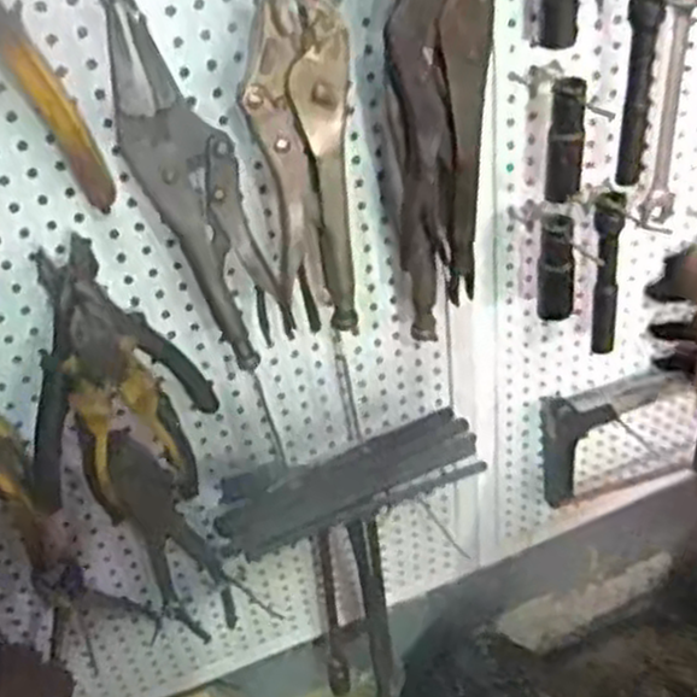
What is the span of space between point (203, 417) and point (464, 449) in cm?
19.5

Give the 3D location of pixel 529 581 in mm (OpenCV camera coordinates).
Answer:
(211, 272, 1068)

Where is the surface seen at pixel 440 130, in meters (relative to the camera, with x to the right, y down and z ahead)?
(0.054, -0.120, 0.565)

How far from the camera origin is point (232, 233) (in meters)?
0.540

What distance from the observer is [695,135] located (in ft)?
2.456

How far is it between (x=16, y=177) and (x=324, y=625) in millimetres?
500

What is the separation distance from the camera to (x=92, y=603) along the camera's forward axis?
75.2 centimetres

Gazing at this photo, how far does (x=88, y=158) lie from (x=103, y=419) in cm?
14.3

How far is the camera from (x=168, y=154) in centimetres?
51.5

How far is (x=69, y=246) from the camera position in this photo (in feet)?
1.929

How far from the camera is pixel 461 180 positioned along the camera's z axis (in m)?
0.590

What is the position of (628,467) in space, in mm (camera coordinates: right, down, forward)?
(281, 121, 935)

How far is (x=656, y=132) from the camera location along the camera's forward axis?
706 millimetres

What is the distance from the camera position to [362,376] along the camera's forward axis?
739 mm

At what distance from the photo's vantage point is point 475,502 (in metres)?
0.881
